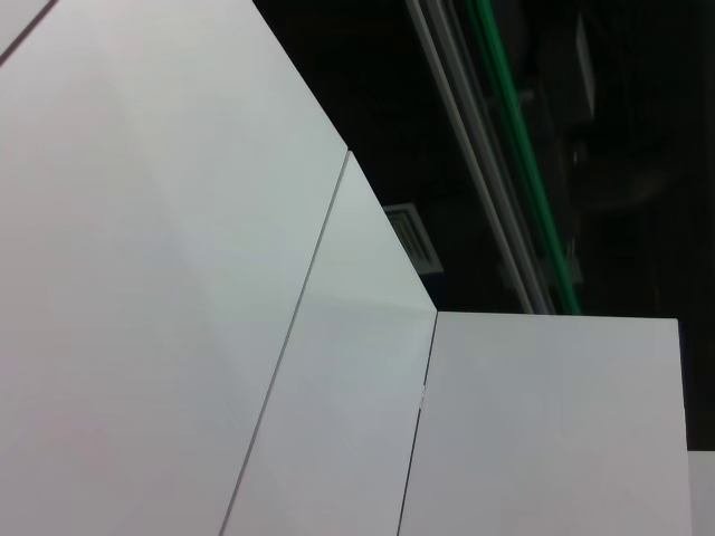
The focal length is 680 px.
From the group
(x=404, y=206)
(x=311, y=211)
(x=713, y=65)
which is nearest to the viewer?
(x=311, y=211)

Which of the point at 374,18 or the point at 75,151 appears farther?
the point at 374,18

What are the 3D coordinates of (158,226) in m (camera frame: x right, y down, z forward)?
(-0.177, -0.042, 0.629)

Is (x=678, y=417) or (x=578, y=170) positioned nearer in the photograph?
(x=678, y=417)

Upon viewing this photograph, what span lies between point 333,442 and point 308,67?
7.740ft

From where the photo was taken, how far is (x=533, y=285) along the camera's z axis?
371.7 cm

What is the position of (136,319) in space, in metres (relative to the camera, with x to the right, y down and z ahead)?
(-0.185, 0.043, 0.595)

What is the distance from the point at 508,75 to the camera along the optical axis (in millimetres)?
2794

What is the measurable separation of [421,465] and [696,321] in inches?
133.28

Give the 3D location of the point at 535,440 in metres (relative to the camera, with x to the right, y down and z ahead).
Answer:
(0.290, 0.265, 1.070)

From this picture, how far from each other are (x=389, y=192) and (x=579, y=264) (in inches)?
44.11

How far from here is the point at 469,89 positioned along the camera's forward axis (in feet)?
8.94

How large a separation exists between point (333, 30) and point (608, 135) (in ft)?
4.13

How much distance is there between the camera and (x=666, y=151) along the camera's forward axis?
2962mm

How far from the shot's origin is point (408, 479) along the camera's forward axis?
1.08m

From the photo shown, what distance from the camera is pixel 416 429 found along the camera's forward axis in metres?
1.14

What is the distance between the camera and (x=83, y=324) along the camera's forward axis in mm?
543

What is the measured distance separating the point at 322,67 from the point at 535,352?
2.06 m

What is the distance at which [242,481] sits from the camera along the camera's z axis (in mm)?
707

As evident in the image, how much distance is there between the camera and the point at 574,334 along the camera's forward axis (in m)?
1.19

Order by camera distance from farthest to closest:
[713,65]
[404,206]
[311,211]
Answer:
[404,206] > [713,65] > [311,211]

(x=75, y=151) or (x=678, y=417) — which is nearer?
(x=75, y=151)

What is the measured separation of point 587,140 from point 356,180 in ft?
7.46
